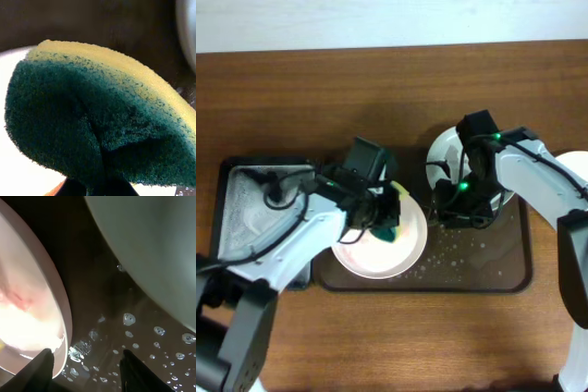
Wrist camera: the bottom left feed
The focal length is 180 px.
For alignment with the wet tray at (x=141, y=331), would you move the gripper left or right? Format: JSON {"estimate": "right"}
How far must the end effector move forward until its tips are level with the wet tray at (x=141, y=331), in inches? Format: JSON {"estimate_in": 0.7}
